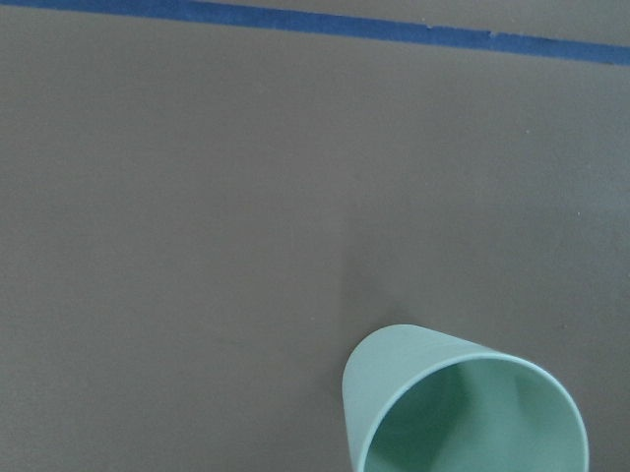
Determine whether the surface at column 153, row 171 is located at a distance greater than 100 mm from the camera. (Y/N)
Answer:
Y
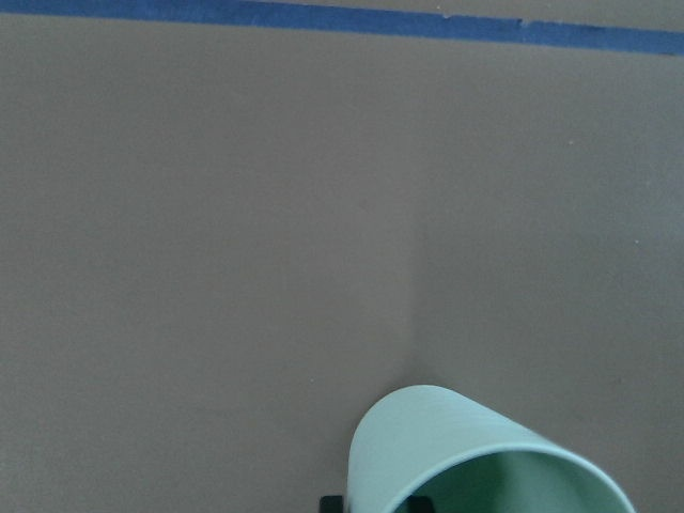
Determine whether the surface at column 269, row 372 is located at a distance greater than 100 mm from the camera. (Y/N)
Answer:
Y
